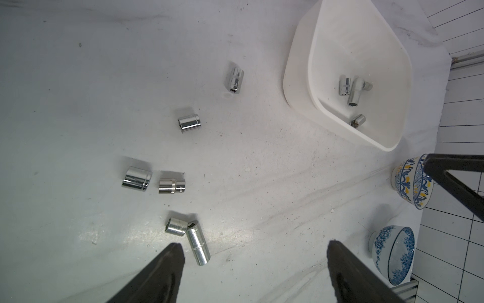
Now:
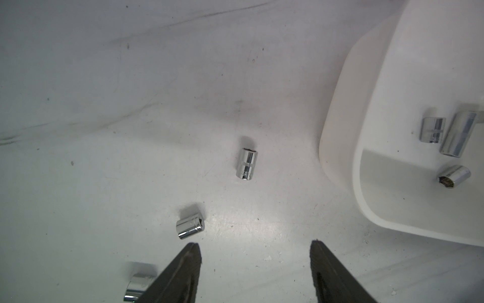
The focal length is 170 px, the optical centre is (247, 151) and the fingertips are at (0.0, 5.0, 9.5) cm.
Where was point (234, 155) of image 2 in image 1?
[225, 75]
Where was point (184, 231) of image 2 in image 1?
[186, 125]
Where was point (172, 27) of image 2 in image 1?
out of view
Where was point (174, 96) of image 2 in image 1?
[182, 15]
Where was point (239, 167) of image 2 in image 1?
[230, 82]
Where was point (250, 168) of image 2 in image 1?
[239, 82]
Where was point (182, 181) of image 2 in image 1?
[183, 87]
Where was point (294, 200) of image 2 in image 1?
[267, 122]
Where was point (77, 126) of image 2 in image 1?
[92, 12]
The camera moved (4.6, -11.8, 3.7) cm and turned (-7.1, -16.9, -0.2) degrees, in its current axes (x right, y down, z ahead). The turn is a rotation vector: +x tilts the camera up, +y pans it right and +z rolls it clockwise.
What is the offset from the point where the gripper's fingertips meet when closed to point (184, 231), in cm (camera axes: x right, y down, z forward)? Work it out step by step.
Same point in image 1: (186, 125)
Lens distortion: small
Corrected for the turn = (186, 125) rotated by (7.1, 16.9, 0.2) degrees = (238, 105)
Shift in y = 105 − 231 = -126 px
Pixels from centre = 105 − 151 = -46 px
Depth = (focal length × move down − pixels from centre × move ahead) / shift = (170 × (-11.8) − (-46) × 3.7) / (-126) = (-2006 − (-170.2)) / (-126) = -1835.8 / (-126) = 14.6 cm
Right of the camera ≈ -5.4 cm
Down from the camera ≈ 6.5 cm
From the fingertips = (right, down, depth) − fingertips = (-5.4, 6.5, 14.6) − (0.0, 5.0, 9.5) = (-5.4, 1.5, 5.1) cm
Between the fingers? no
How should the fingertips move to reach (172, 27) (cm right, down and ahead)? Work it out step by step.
Same point in image 1: out of view, so can't triangulate
Depth by eye ≈ 13.4 cm
Right of the camera ≈ -6.0 cm
Down from the camera ≈ -9.1 cm
From the fingertips = (right, down, depth) − fingertips = (-6.0, -9.1, 13.4) − (0.0, 5.0, 9.5) = (-6.0, -14.1, 3.9) cm
Between the fingers? no
